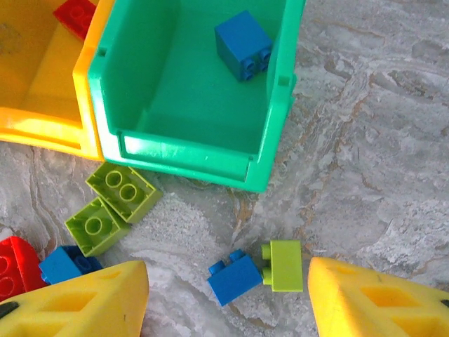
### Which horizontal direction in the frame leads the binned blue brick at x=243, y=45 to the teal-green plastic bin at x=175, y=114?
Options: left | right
left

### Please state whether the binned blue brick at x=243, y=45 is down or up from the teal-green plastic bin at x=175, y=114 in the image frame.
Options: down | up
up

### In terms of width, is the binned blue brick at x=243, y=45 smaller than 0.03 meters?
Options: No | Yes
No

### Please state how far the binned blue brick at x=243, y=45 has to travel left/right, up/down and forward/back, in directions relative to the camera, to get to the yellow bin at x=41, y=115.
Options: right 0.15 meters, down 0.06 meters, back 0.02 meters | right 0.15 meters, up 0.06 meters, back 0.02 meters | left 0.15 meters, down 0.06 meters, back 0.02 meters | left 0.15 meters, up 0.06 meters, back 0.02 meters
left 0.15 meters, down 0.06 meters, back 0.02 meters

